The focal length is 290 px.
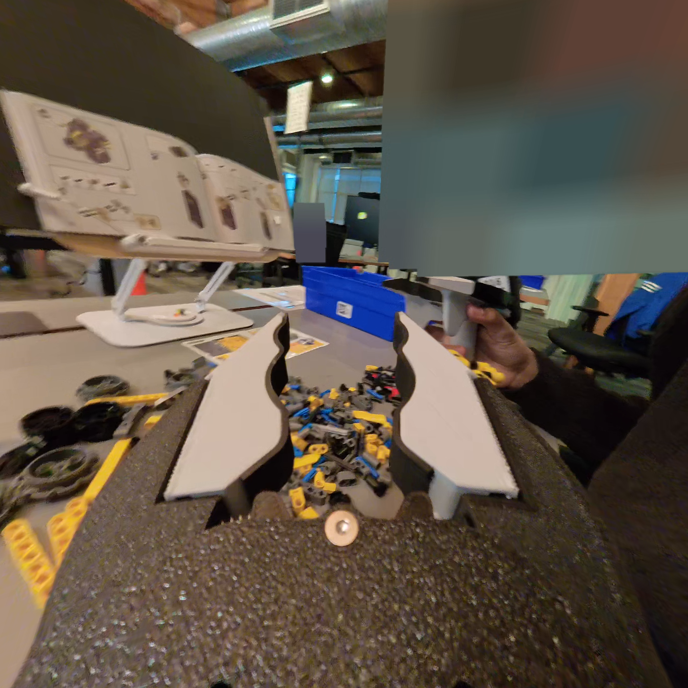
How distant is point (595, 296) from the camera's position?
239.1cm

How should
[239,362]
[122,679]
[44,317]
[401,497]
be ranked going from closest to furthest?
[122,679]
[239,362]
[401,497]
[44,317]

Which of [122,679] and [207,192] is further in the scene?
[207,192]

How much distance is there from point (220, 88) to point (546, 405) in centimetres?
64.9

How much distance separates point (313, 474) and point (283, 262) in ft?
7.695

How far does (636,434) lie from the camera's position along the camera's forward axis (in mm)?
222

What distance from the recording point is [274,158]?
553mm

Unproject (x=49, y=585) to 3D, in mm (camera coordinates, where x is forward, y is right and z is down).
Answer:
(133, -136, 111)

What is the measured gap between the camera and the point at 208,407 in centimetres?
8.1

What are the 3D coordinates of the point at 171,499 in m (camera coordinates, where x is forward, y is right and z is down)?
(0.060, -0.036, 0.033)

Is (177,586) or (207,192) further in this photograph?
(207,192)

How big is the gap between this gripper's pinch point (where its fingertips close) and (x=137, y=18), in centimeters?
50.6

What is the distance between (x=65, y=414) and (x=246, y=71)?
626.2 cm

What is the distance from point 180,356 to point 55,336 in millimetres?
161

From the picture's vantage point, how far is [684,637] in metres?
0.138

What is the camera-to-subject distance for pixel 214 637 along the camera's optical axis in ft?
0.131

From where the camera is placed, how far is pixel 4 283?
2.675 metres

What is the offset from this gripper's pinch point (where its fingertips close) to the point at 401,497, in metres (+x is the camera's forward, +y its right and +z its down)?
(0.070, 0.044, 0.133)

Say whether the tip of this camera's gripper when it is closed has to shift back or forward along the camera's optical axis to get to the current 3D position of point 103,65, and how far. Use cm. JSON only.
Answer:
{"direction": "forward", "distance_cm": 17.0}

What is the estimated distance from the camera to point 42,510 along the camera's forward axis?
0.170 metres

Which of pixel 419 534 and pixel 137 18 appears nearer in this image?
pixel 419 534

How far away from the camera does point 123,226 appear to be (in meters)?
0.324

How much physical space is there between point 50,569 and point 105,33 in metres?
0.513

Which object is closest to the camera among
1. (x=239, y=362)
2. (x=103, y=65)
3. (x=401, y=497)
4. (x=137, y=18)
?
(x=239, y=362)

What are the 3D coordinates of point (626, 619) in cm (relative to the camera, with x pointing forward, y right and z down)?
(4.5, 4.4, 4.3)

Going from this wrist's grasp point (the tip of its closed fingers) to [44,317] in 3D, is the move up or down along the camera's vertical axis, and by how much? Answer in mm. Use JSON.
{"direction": "up", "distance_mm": 25}

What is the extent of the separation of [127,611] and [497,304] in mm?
335
